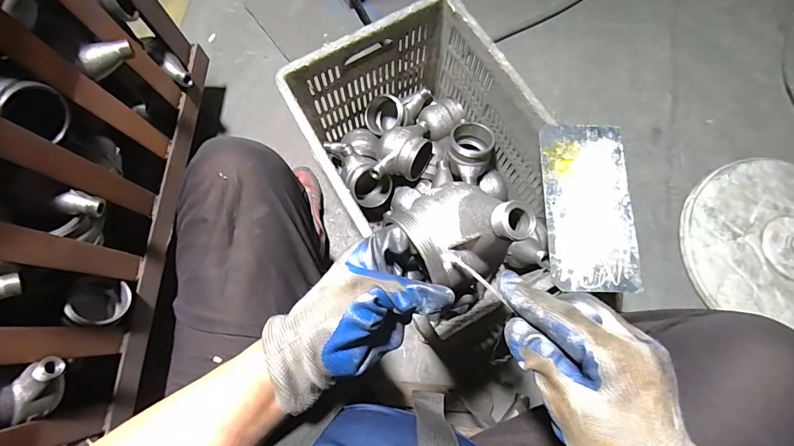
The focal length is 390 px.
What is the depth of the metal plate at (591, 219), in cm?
53.5
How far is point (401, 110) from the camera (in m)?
0.75
